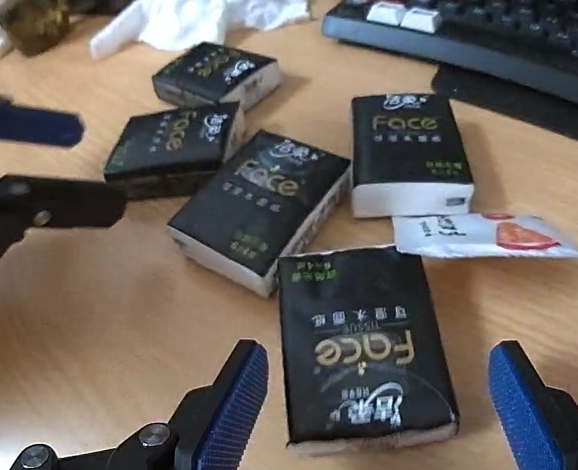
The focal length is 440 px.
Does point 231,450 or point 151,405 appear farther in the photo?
point 151,405

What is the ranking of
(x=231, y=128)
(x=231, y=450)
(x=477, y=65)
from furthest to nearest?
(x=477, y=65) → (x=231, y=128) → (x=231, y=450)

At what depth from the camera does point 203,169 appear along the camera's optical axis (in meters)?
0.182

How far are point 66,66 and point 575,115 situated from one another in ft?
1.263

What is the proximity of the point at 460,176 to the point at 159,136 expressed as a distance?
0.444 ft

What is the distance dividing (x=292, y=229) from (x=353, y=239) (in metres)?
0.028

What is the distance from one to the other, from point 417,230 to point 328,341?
4.9cm

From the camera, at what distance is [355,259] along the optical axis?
13.7 centimetres

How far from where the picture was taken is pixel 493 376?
0.342ft

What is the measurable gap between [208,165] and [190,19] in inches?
6.84

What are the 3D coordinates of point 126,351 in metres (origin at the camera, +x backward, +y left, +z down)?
(-0.152, 0.062, 0.043)

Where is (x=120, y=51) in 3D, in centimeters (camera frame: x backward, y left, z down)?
(-32.0, 14.6, -14.8)

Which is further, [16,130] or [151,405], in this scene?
[16,130]

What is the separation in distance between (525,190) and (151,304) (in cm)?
16.3

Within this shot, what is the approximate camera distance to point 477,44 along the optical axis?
0.215 metres

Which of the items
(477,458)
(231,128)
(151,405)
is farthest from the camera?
(231,128)

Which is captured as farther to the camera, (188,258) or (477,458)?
(188,258)

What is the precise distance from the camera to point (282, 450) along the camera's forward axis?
0.122 m

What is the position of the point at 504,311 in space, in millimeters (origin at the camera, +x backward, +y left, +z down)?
(-137, -74, 27)

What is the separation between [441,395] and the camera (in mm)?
107

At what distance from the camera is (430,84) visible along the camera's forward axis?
22.6cm

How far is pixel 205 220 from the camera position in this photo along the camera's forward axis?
161 mm

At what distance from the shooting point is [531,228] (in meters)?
0.133
